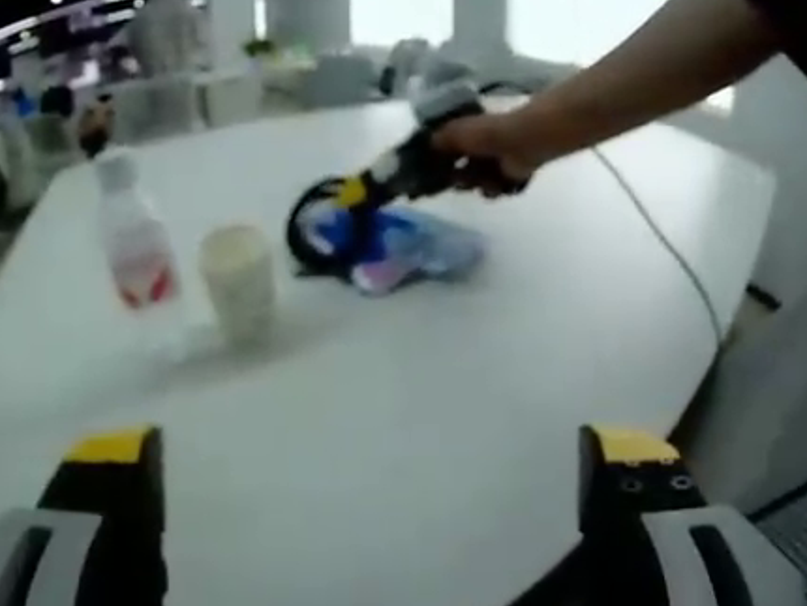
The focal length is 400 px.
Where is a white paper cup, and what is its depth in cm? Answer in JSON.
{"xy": [233, 252], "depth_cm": 30.2}
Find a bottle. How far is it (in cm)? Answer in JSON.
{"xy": [137, 252], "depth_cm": 24.8}
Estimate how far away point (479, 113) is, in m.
0.333
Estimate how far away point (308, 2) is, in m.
4.652
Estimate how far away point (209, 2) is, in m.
4.248
